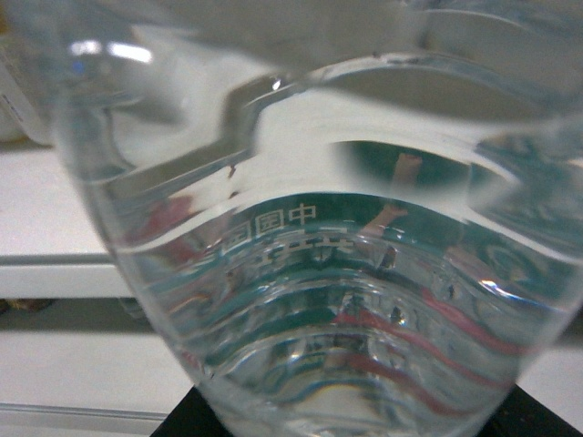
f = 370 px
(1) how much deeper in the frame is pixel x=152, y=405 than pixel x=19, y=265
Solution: About 21.0 centimetres
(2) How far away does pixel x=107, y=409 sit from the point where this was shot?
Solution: About 48.1 centimetres
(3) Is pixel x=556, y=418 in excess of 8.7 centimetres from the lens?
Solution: Nope
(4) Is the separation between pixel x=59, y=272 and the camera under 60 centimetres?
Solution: Yep
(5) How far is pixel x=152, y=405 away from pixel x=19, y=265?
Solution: About 29.6 centimetres
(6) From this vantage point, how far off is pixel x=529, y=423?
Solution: About 6.0 centimetres
